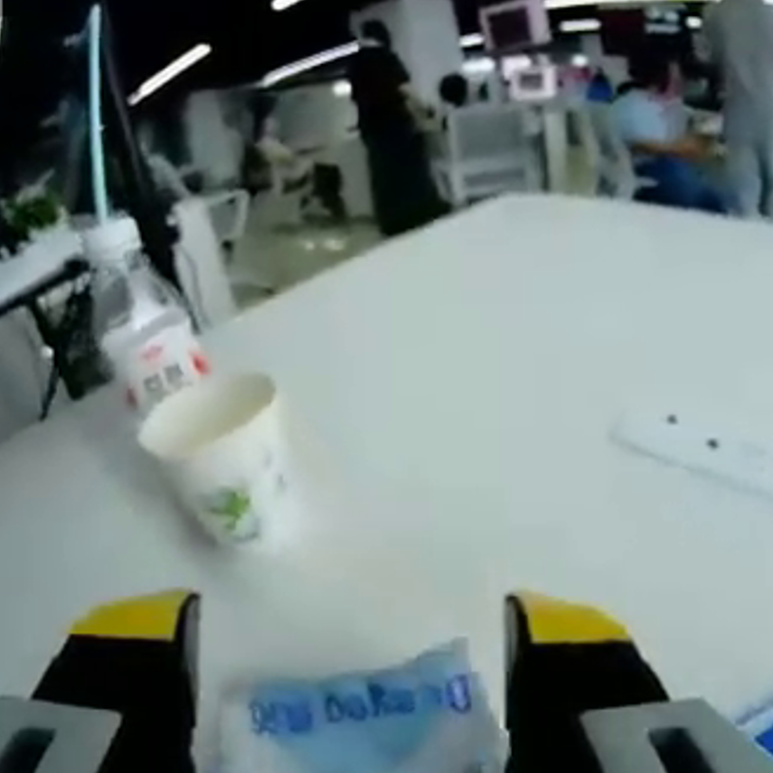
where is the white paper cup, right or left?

Left

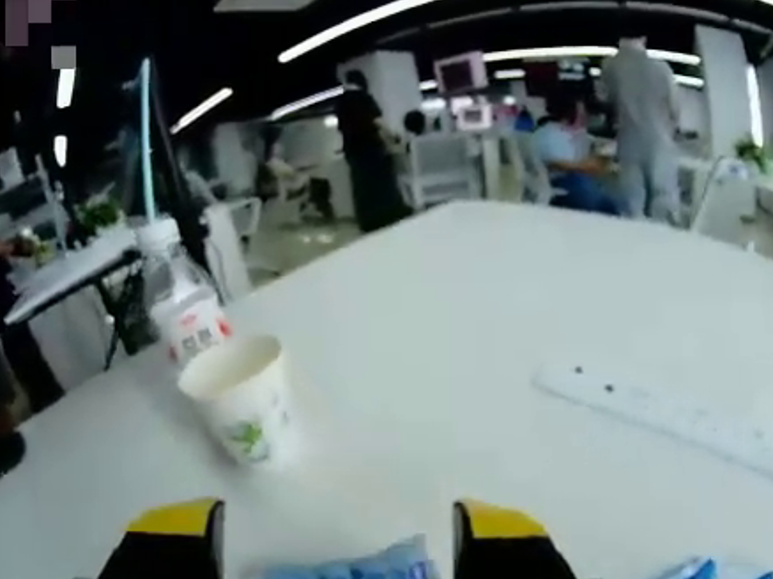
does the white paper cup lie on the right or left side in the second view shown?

Left

